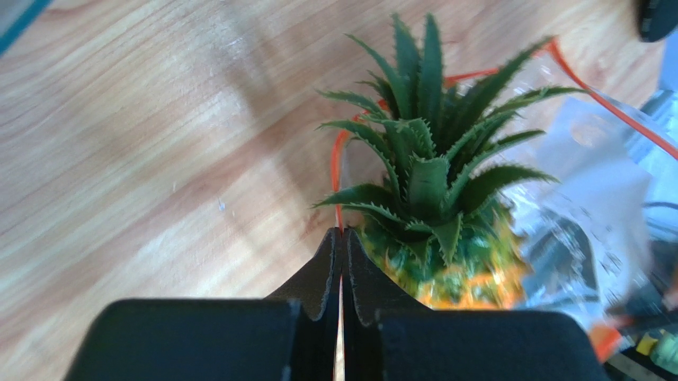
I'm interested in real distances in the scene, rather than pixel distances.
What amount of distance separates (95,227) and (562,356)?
0.181 m

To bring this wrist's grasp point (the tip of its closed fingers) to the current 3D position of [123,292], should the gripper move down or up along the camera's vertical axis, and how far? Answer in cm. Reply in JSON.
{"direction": "down", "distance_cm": 3.1}

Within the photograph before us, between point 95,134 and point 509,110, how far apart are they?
17.4cm

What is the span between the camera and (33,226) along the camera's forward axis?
0.465 feet

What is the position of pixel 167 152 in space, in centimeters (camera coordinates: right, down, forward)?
(-8.3, -2.0, 16.0)

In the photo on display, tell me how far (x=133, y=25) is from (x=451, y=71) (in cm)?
19.5

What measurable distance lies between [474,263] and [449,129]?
0.061 m

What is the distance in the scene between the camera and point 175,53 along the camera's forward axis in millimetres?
148

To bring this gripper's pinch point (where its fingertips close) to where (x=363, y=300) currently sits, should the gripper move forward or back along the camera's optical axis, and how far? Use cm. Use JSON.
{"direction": "back", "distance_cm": 7.5}

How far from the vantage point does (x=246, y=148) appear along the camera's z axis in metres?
0.181

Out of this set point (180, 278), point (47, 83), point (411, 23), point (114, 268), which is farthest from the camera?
point (411, 23)

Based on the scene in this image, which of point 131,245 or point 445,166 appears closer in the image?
point 445,166

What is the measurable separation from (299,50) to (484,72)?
0.159m

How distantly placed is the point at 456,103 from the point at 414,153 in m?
0.031

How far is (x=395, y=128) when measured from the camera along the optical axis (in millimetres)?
142

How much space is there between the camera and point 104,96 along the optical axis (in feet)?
0.458

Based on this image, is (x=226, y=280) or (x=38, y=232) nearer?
(x=38, y=232)

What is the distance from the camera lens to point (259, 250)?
0.208 meters

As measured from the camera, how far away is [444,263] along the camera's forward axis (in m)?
0.155

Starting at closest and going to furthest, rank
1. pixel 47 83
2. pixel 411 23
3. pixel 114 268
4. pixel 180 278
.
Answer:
1. pixel 47 83
2. pixel 114 268
3. pixel 180 278
4. pixel 411 23

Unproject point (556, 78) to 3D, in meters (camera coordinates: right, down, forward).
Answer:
(0.198, -0.108, 0.318)

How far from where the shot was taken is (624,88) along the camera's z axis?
416 mm

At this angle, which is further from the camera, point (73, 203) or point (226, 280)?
point (226, 280)

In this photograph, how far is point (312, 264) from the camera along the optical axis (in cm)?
10.0

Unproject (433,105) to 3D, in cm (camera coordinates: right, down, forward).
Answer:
(3.8, -3.8, 14.6)

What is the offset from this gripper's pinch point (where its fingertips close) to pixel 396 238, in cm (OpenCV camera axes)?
(2.6, 0.3, 1.7)

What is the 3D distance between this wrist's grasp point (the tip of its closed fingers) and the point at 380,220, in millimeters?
26
